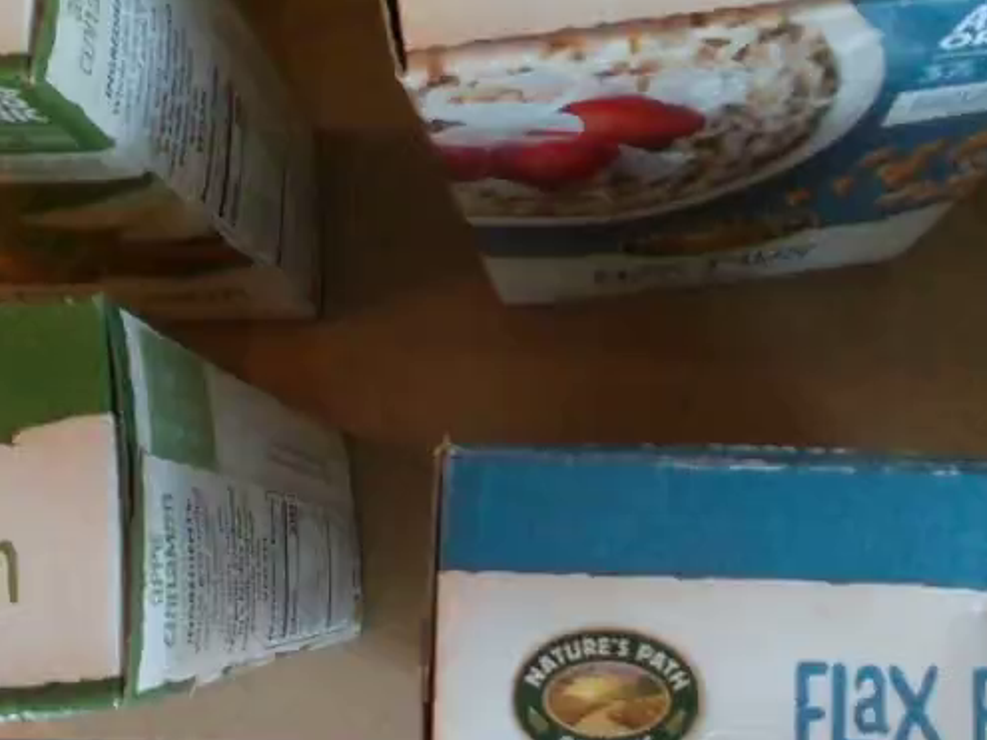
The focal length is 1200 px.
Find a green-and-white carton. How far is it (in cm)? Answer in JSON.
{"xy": [98, 523], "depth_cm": 18.8}
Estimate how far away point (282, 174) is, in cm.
34.1
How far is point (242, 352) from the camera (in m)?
0.394
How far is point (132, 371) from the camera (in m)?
0.197
